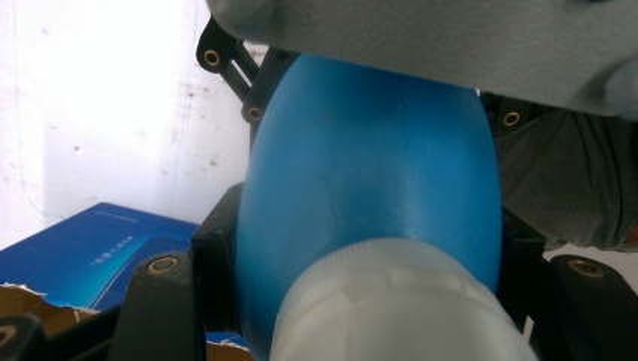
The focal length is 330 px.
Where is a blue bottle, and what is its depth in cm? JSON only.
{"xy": [375, 169], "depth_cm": 6.7}
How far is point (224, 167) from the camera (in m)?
0.37
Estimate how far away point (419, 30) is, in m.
0.05
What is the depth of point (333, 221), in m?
0.07
